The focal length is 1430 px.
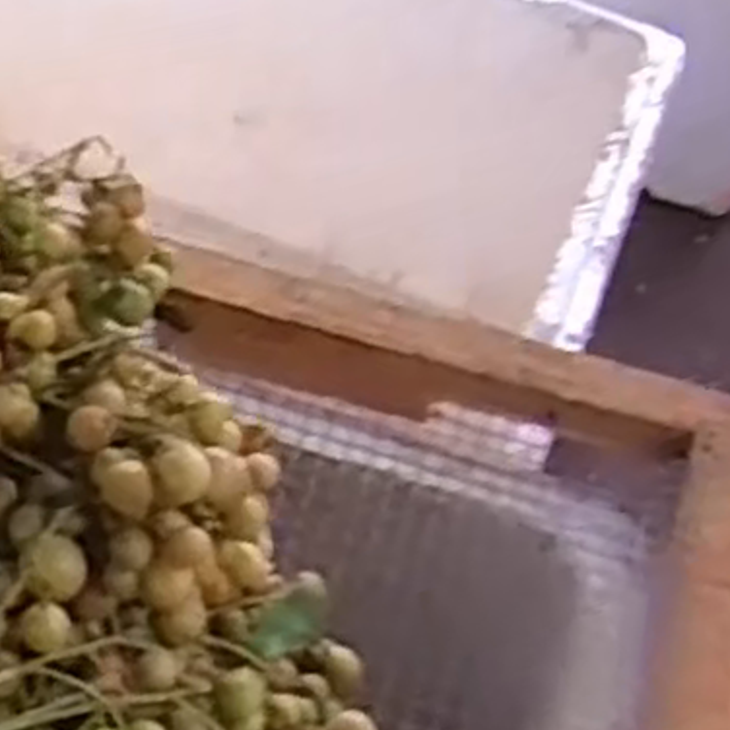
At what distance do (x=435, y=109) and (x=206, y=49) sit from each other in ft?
0.650

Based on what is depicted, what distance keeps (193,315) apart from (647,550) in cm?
20.5

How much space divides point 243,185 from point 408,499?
2.222ft

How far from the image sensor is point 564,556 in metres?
0.564

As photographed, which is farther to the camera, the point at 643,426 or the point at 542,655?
the point at 643,426

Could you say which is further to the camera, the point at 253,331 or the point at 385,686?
the point at 253,331

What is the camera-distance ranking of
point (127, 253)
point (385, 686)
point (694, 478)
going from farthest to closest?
1. point (694, 478)
2. point (385, 686)
3. point (127, 253)

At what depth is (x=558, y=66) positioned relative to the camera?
40.67 inches

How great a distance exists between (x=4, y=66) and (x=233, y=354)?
698mm

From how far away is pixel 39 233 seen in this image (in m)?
0.419

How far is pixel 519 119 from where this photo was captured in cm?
107.3

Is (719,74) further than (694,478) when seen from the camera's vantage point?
Yes

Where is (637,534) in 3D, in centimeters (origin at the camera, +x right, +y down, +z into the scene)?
(10.6, 6.6, 57.6)

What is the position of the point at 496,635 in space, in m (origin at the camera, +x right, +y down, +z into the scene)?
(0.047, 0.098, 0.533)

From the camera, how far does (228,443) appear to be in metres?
0.411

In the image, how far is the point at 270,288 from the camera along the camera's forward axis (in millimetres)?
616

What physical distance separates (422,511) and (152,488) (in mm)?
206

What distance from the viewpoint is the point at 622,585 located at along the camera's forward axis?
55.9 centimetres

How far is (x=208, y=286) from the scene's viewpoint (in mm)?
611

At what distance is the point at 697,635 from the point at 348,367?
0.612 ft

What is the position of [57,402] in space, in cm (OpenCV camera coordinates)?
(-8.8, 1.1, 40.4)

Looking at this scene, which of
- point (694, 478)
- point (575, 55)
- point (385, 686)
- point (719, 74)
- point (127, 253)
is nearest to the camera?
point (127, 253)

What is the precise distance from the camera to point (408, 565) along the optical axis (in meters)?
0.546
